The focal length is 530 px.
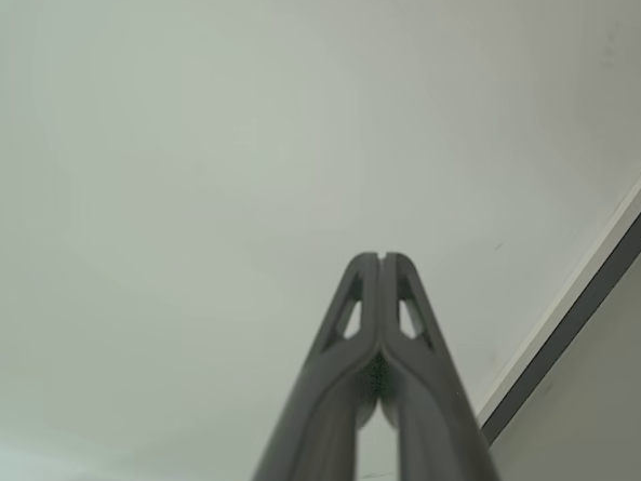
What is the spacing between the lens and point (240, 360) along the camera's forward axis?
0.864 m

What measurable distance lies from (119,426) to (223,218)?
477 mm

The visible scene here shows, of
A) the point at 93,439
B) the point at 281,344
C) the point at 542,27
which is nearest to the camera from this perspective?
the point at 542,27

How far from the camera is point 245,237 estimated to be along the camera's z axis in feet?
2.421

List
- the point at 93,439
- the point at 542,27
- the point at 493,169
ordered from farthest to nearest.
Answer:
the point at 93,439
the point at 493,169
the point at 542,27

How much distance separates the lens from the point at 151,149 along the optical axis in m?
0.678

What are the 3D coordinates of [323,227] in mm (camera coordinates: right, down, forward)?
(5, -18, 722)

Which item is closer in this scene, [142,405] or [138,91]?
[138,91]

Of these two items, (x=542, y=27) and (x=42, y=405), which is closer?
(x=542, y=27)

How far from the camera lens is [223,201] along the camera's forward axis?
27.96 inches

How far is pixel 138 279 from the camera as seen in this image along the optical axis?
2.584ft

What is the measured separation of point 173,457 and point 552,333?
708 millimetres

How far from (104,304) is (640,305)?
0.766 m

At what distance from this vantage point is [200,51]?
1.996ft

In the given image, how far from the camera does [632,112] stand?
0.606m

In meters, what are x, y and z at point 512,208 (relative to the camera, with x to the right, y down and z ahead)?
(0.258, -0.044, 0.688)

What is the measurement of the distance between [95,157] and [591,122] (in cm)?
61.5

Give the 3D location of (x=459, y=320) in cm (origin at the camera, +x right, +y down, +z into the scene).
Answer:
(21.4, 12.3, 79.6)

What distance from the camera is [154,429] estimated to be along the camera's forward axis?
37.95 inches

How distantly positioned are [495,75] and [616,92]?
0.152m

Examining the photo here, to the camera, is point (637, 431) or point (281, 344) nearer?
point (637, 431)

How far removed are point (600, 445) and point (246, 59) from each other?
2.227ft

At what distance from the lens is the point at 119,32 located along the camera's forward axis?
1.982 ft
